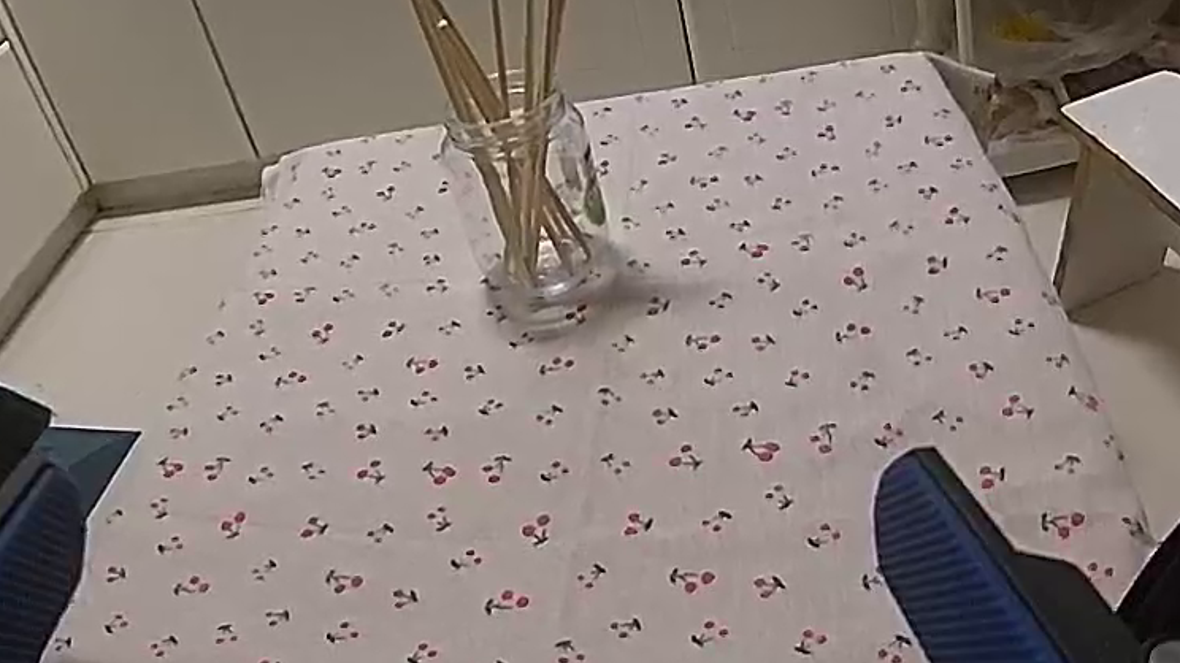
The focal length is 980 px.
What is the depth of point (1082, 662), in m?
0.071
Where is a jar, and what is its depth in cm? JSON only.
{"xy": [522, 175], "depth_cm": 52.7}
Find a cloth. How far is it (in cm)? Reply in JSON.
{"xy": [416, 555], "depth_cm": 43.0}
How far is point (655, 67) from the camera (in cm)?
143.9
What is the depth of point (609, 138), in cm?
70.1
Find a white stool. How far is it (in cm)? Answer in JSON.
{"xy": [1166, 160], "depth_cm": 73.6}
